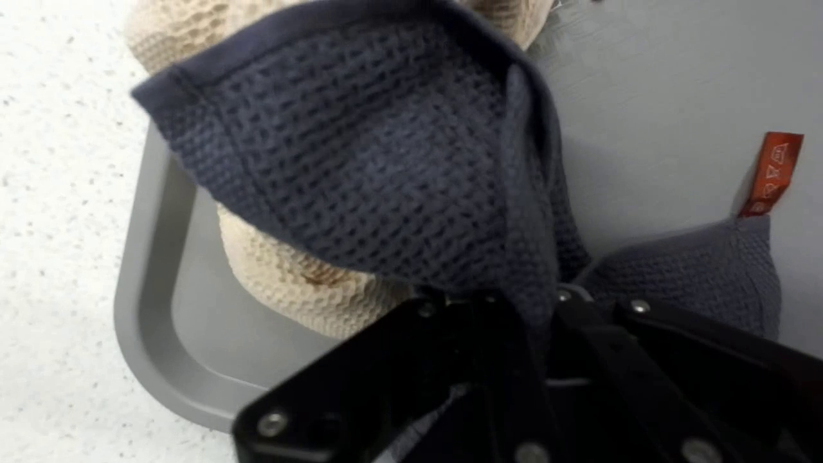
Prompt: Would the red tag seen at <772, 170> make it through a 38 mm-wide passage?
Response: Yep

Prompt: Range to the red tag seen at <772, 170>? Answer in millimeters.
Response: 212 mm

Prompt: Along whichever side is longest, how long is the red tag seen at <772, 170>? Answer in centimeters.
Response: 3.9 cm

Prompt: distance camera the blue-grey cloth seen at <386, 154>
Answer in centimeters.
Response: 12.5 cm

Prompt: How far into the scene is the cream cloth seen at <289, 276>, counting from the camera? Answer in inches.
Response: 7.4 in

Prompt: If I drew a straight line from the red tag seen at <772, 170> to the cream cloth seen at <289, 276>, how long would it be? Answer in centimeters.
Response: 21.8 cm

